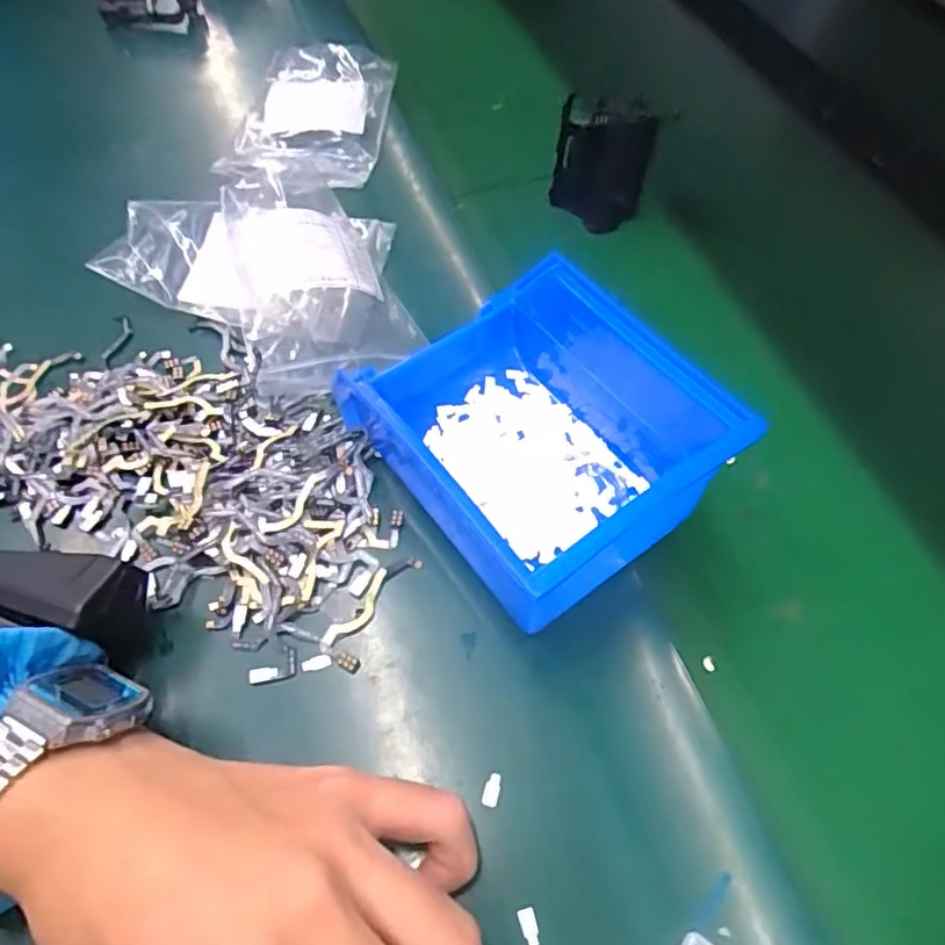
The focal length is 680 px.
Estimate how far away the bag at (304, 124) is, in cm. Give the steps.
Edges: (214, 164), (376, 163)
True size ≈ 11.3 cm
Size in pixels = √((376 - 214)² + (164 - 163)²) = 162 px
Distance = focal length × true size / size in pixels = 680 × 11.3 / 162 = 47.4 cm
